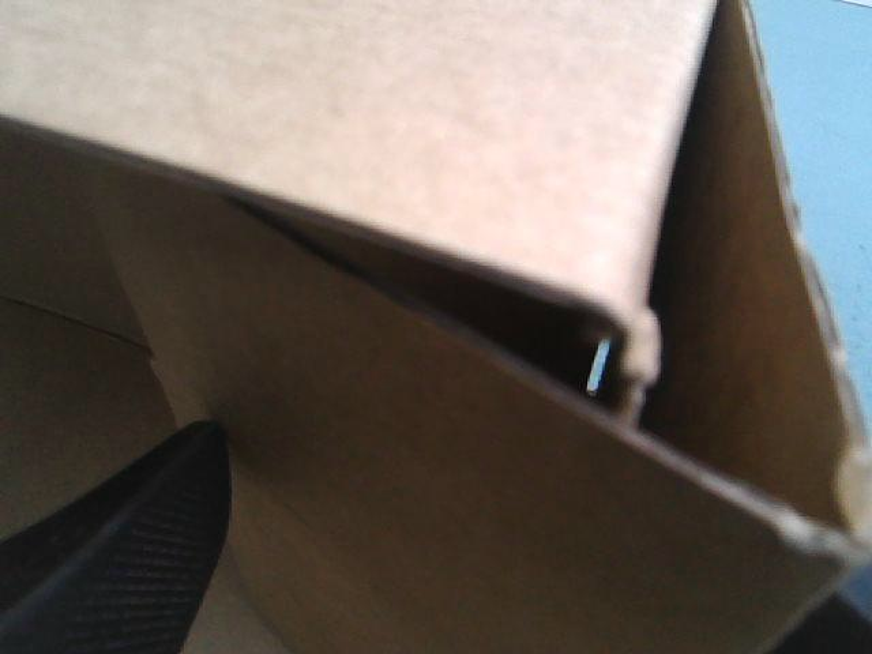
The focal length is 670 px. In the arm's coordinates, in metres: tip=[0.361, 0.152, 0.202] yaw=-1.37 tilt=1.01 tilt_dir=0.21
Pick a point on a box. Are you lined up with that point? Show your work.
Box: pixel (534, 408)
Where the gripper would land if lowered vertically: (438, 620)
Error right in the picture ≈ 0.009 m
Error up in the picture ≈ -0.017 m, ignoring height (the point only appears above the landing spot because of the viewpoint)
Picture right, in the arm's axes = (cos(yaw), sin(yaw)) = (cos(-1.37), sin(-1.37)) = (0.199, -0.980)
Picture up, in the arm's axes = (-sin(yaw), cos(yaw)) = (0.980, 0.199)
Move = error right · picture right + error up · picture up = 0.009 · (0.199, -0.980) + (-0.017) · (0.980, 0.199) = (-0.015, -0.012) m
Target = tip + move = (0.361, 0.152) + (-0.015, -0.012) = (0.346, 0.140) m
Distance to move = √((-0.015)² + (-0.012)²) = 0.019 m
Lined up (within 0.02 m)? 0.019 < 0.02, so yes
